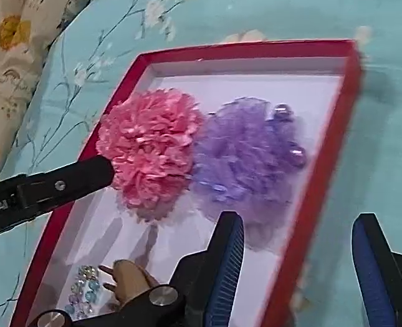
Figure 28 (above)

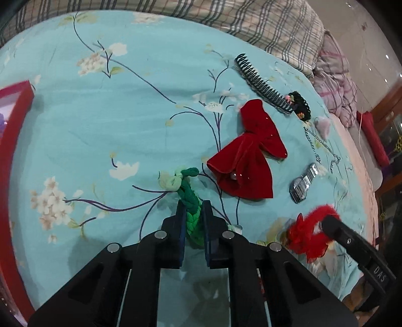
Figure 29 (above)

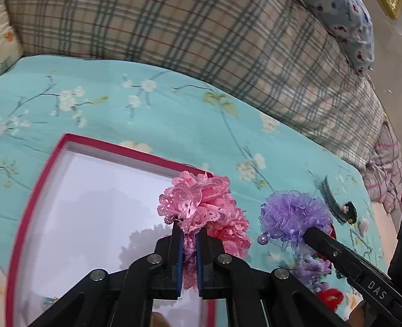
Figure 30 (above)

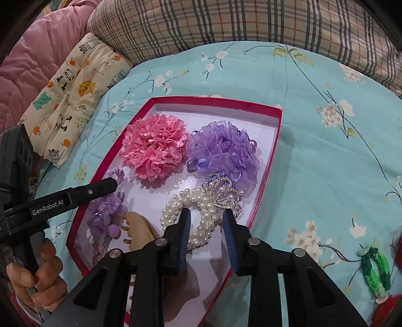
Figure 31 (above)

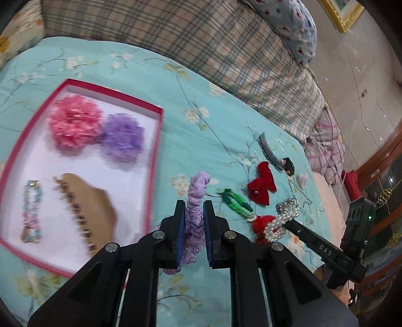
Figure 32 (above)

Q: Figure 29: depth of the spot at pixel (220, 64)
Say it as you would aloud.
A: Eight inches.
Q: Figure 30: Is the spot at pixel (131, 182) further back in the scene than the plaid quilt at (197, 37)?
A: No.
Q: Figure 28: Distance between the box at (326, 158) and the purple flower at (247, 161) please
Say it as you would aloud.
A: Two inches.
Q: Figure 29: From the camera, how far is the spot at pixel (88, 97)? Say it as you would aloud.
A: Five inches.
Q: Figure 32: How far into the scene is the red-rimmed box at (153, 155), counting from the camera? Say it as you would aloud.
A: Nine inches.
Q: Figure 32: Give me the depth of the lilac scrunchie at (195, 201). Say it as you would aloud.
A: Four inches.
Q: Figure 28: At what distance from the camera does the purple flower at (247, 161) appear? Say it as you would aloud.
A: Nine inches.
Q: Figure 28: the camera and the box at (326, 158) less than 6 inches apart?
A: No.
